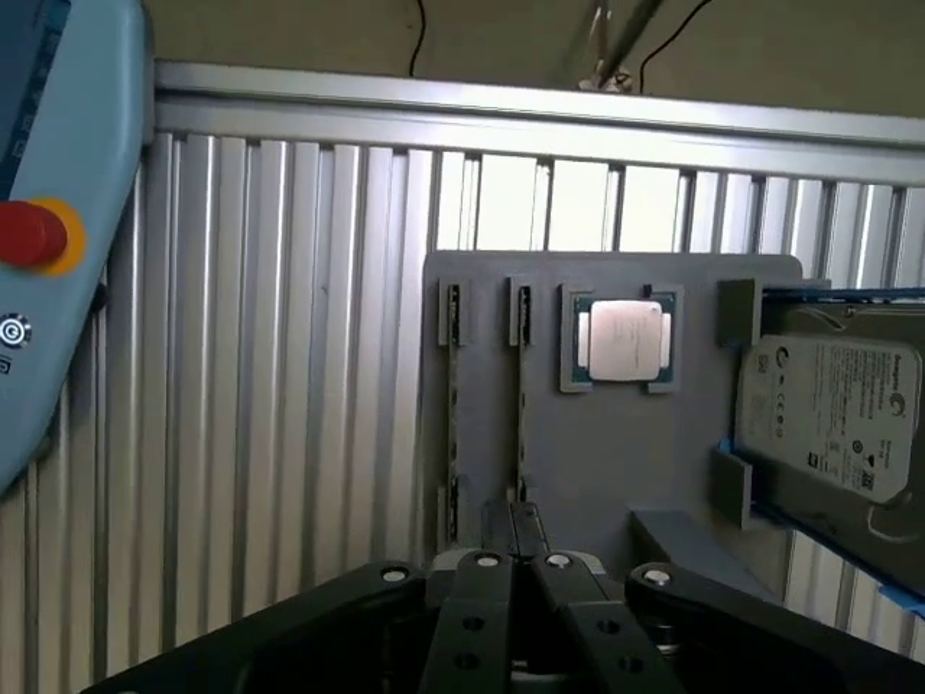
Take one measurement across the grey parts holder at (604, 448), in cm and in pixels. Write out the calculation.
Physical size: about 17.5 cm
Opposite edges: (606, 567), (613, 253)
Apparent size = sqrt((613 - 606)^2 + (567 - 253)^2) = 314 px
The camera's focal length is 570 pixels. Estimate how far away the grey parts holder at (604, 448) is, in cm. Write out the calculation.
Depth = focal length * physical size / apparent size = 570 * 17.5 / 314 = 31.8 cm
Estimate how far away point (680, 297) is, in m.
0.30
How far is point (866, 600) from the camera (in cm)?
33.4
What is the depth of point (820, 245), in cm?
31.5
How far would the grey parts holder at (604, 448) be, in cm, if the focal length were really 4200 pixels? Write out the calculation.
Depth = focal length * physical size / apparent size = 4200 * 17.5 / 314 = 234.1 cm
